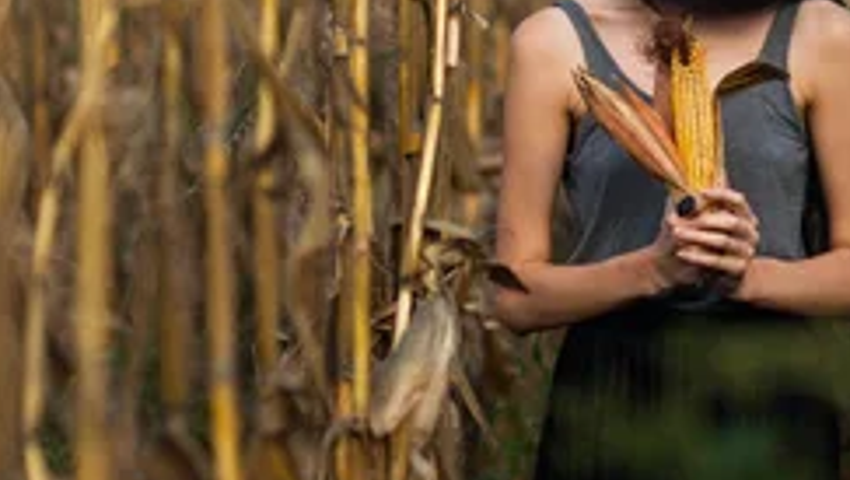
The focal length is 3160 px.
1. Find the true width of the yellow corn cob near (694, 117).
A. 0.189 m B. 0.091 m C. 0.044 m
C
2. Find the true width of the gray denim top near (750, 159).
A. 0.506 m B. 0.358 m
B
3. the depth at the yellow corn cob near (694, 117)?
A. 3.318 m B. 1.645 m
A
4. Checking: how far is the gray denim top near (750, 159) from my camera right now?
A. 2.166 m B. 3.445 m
B
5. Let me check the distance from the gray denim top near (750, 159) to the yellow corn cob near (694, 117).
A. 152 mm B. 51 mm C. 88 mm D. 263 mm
A
